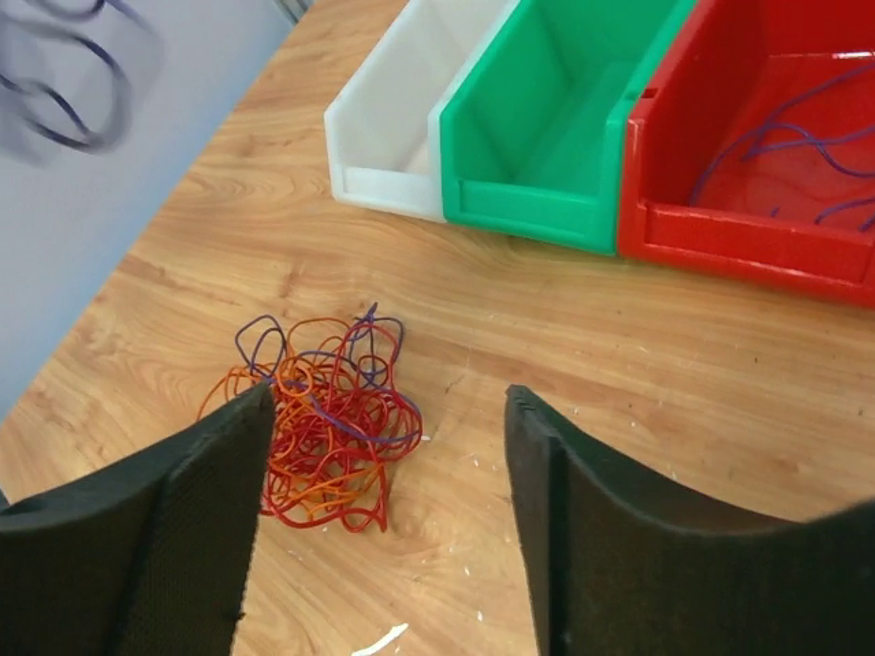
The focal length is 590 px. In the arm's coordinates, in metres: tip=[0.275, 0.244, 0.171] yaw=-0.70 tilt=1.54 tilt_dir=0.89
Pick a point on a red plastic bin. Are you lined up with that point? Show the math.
Red plastic bin: at (759, 48)
Where the gripper would land if lowered straight down: (582, 564)
Error right in the image ≈ 0.160 m
Error up in the image ≈ 0.256 m
Image right, in the arm's axes = (cos(yaw), sin(yaw)) = (cos(-0.70), sin(-0.70)) = (0.765, -0.644)
Image up, in the arm's axes = (-sin(yaw), cos(yaw)) = (0.644, 0.765)
Move = error right * image right + error up * image up = 0.160 * (0.765, -0.644) + 0.256 * (0.644, 0.765) = (0.287, 0.093) m
Goal = tip + move = (0.275, 0.244) + (0.287, 0.093) = (0.562, 0.337) m
Length of the move = sqrt(0.287^2 + 0.093^2) = 0.302 m
Lined up (within 0.02 m)? 0.302 >= 0.02, so no
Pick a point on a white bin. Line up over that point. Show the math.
White bin: at (382, 116)
Where the gripper would land if lowered straight down: (582, 564)
Error right in the image ≈ -0.083 m
Error up in the image ≈ 0.339 m
Image right, in the arm's axes = (cos(yaw), sin(yaw)) = (cos(-0.70), sin(-0.70)) = (0.765, -0.644)
Image up, in the arm's axes = (-sin(yaw), cos(yaw)) = (0.644, 0.765)
Move = error right * image right + error up * image up = -0.083 * (0.765, -0.644) + 0.339 * (0.644, 0.765) = (0.155, 0.313) m
Goal = tip + move = (0.275, 0.244) + (0.155, 0.313) = (0.430, 0.557) m
Length of the move = sqrt(0.155^2 + 0.313^2) = 0.349 m
Already lined up (within 0.02 m)? 0.349 >= 0.02, so no
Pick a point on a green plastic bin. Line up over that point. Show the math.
Green plastic bin: at (533, 116)
Where the gripper would land if lowered straight down: (582, 564)
Error right in the image ≈ 0.027 m, after correcting for the viewing angle (in raw pixels, the point is left of the landing spot)
Error up in the image ≈ 0.284 m
Image right, in the arm's axes = (cos(yaw), sin(yaw)) = (cos(-0.70), sin(-0.70)) = (0.765, -0.644)
Image up, in the arm's axes = (-sin(yaw), cos(yaw)) = (0.644, 0.765)
Move = error right * image right + error up * image up = 0.027 * (0.765, -0.644) + 0.284 * (0.644, 0.765) = (0.204, 0.200) m
Goal = tip + move = (0.275, 0.244) + (0.204, 0.200) = (0.479, 0.444) m
Length of the move = sqrt(0.204^2 + 0.200^2) = 0.286 m
Already lined up (within 0.02 m)? 0.286 >= 0.02, so no
